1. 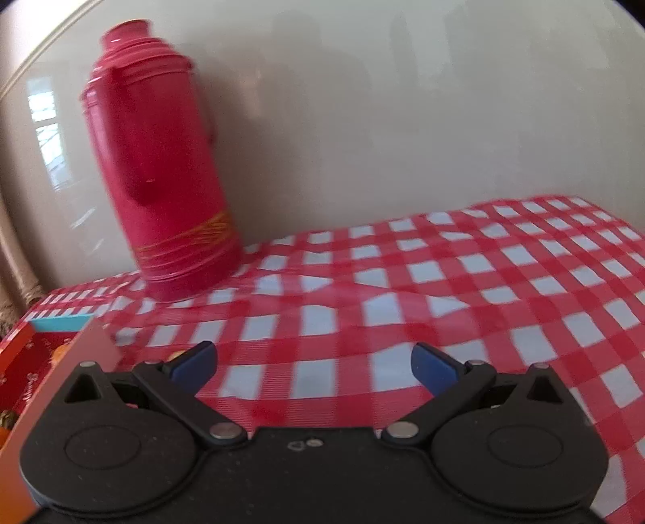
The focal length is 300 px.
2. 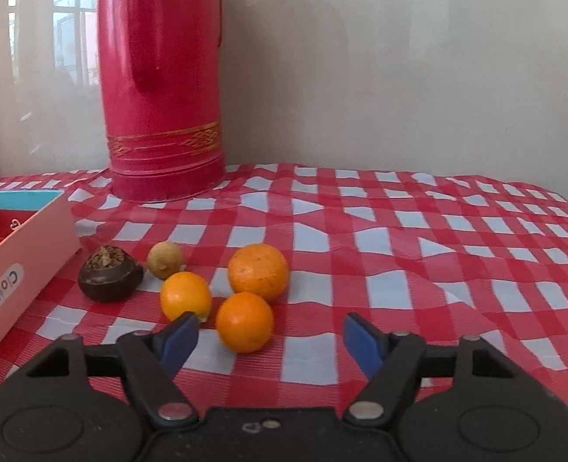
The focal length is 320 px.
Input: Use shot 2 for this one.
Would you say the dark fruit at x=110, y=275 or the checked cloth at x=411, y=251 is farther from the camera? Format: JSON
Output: {"value": "checked cloth"}
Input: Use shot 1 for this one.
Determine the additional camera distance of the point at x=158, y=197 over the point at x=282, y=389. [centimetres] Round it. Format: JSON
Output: {"value_cm": 8}
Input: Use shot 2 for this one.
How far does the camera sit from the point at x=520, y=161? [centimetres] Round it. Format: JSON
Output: {"value_cm": 43}
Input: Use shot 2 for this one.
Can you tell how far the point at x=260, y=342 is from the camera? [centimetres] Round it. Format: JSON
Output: {"value_cm": 16}
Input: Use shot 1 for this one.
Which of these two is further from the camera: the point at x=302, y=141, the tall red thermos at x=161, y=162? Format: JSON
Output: {"value": "point at x=302, y=141"}
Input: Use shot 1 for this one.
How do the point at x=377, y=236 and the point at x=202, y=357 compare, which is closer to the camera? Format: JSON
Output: {"value": "point at x=202, y=357"}
